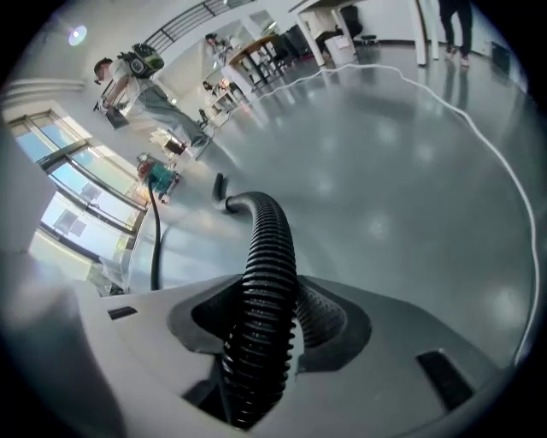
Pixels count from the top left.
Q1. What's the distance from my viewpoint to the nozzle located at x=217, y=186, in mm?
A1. Close to 569 millimetres.

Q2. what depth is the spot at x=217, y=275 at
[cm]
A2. Around 35.6 centimetres.

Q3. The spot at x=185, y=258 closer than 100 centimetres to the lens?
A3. yes

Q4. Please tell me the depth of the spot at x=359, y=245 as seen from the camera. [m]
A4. The camera is 0.204 metres from the spot at x=359, y=245.

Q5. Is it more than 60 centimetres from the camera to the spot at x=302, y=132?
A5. no

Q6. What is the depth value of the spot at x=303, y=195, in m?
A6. Maybe 0.322 metres.

